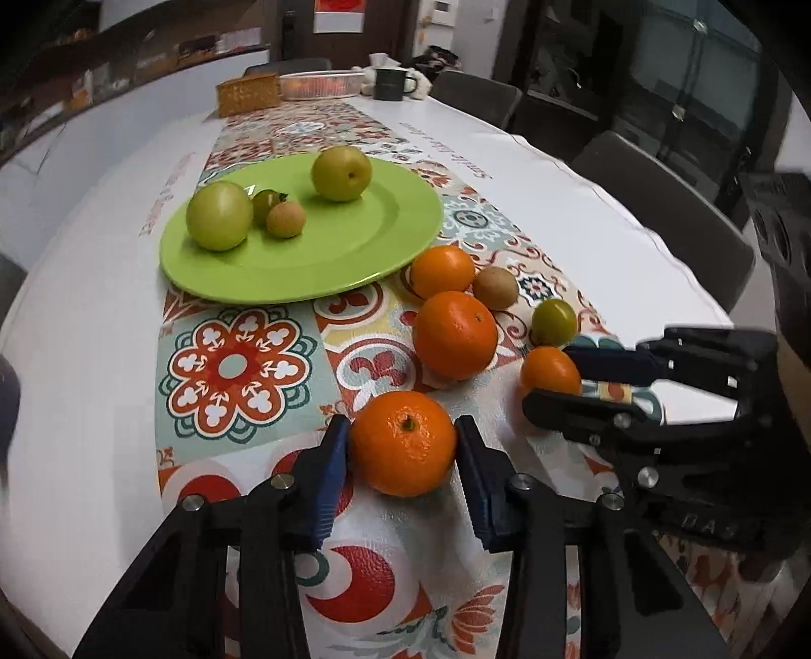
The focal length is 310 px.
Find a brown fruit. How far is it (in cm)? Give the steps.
Location: (494, 284)
Edge pixels: (478, 272), (514, 303)
Apparent span = √((514 - 478)² + (303 - 272)²) = 48 px
Real span ≈ 2.7 cm
Depth = focal length · real span / apparent span = 310 · 2.7 / 48 = 17.4 cm
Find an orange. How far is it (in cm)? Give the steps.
Location: (404, 435)
Edge pixels: (349, 443), (455, 443)
Apparent span = 455 - 349 = 106 px
Real span ≈ 3.7 cm
Depth = focal length · real span / apparent span = 310 · 3.7 / 106 = 10.8 cm
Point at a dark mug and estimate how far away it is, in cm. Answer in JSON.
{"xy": [390, 81], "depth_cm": 59.2}
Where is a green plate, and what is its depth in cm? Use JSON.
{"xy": [350, 243], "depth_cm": 20.2}
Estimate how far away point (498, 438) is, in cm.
13.6
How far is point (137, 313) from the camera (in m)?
0.154
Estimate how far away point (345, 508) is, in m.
0.111
